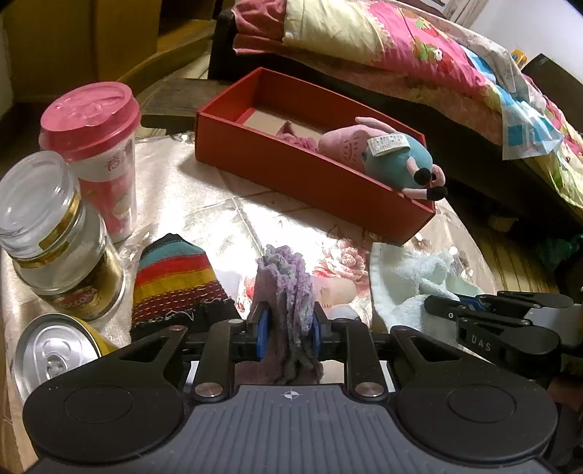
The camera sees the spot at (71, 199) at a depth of 109 mm.
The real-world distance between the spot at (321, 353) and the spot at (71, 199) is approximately 145 mm.
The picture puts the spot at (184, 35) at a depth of 857 mm.
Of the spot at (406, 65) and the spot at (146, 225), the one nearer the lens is the spot at (146, 225).
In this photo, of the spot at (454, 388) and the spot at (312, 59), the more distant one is the spot at (312, 59).
